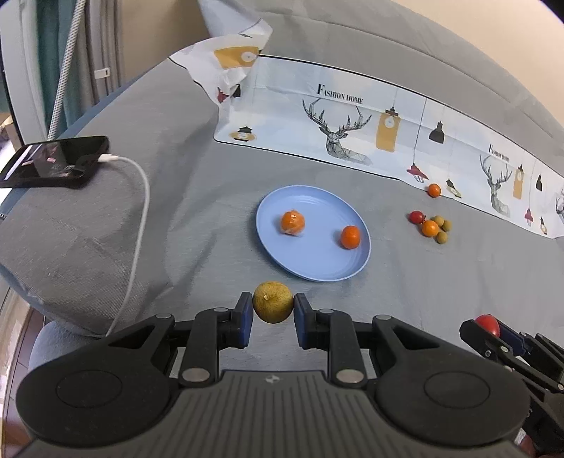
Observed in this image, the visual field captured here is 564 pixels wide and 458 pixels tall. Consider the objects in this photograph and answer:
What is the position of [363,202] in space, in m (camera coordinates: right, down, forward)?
(0.185, -0.069, 0.521)

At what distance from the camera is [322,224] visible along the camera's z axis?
45.2 centimetres

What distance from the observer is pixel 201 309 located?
1.032ft

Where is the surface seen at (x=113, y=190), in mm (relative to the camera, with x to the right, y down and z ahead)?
(-171, -48, 237)

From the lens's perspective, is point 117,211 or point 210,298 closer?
point 117,211

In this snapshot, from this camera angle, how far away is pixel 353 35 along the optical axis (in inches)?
19.78

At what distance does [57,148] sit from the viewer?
216 mm

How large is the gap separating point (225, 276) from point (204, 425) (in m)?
0.318

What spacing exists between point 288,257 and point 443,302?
0.302 meters

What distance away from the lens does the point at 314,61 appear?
558 millimetres

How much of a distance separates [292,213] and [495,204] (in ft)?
2.514

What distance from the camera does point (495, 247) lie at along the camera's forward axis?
0.525m

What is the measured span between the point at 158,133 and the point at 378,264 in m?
0.405

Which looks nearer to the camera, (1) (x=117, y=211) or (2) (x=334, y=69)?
(1) (x=117, y=211)

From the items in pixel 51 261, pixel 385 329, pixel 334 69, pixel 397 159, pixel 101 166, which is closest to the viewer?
pixel 385 329

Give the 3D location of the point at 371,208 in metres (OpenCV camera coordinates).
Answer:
(0.199, -0.055, 0.515)

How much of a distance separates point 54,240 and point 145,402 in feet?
0.706

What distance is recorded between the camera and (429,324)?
1.193 ft

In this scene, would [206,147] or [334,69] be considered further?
[334,69]

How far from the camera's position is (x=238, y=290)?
0.347 m

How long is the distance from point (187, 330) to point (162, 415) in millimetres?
49

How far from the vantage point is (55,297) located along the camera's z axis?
158mm

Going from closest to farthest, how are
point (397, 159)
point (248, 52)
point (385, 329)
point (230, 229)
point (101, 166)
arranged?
point (385, 329) < point (101, 166) < point (230, 229) < point (248, 52) < point (397, 159)
